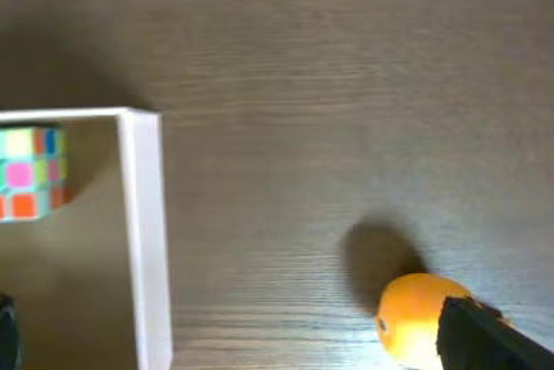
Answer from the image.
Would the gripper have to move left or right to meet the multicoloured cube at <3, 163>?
Left

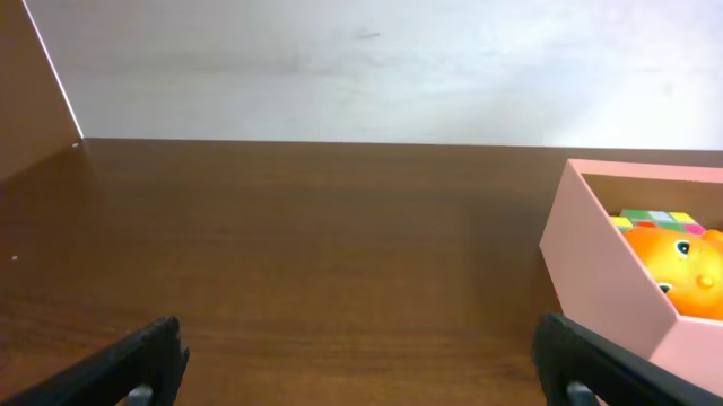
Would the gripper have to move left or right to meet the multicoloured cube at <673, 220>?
Right

